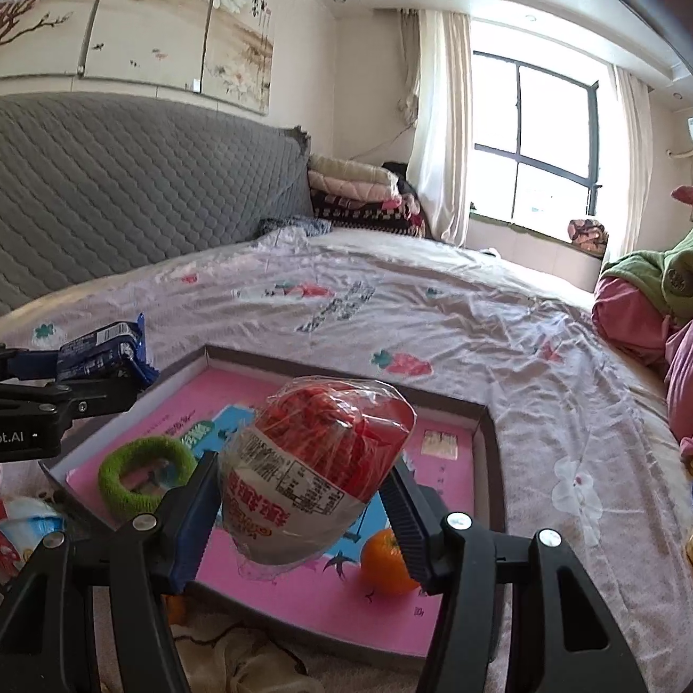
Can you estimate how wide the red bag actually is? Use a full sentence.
The red bag has a width of 4.7 cm.
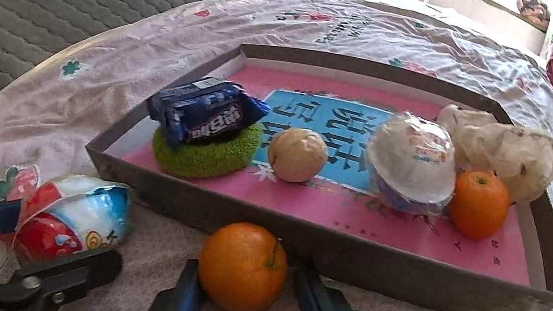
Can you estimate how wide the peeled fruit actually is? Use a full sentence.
The peeled fruit has a width of 3.4 cm.
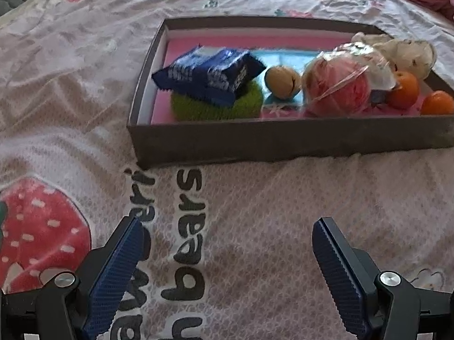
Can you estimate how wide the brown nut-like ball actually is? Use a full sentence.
The brown nut-like ball has a width of 3.3 cm.
